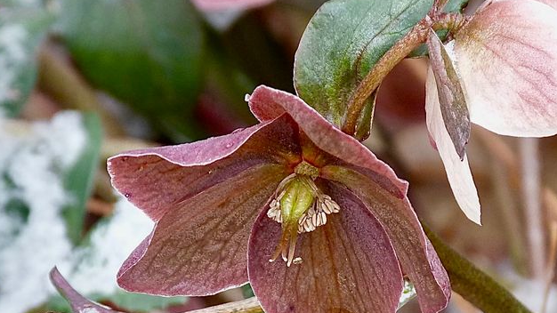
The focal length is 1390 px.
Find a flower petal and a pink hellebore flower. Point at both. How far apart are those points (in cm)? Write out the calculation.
Flower petal: at (196, 164), depth: about 21.1 cm
Pink hellebore flower: at (285, 228), depth: about 23.1 cm
Offset across the image: about 1.6 cm
Depth offset = 23.1 - 21.1 = 2.0 cm
Total distance = sqrt(offset across the image^2 + depth offset^2) = sqrt(1.6^2 + 2.0^2) = 2.6 cm
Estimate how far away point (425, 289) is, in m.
0.225
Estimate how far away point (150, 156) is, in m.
0.217
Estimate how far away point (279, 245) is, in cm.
23.4
